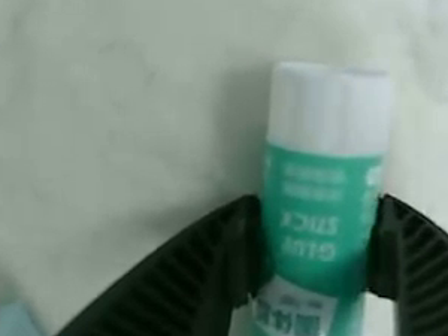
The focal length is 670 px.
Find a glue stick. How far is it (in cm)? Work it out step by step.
Position in the image: (327, 130)
Edges: (268, 274), (364, 283)
Size in pixels = √((364 − 268)² + (283 − 274)²) = 96 px
Actual size ≈ 1.8 cm
Distance = focal length × actual size / size in pixels = 670 × 1.8 / 96 = 12.6 cm
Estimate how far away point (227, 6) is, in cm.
12.9
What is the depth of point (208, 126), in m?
0.132
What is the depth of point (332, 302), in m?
0.126
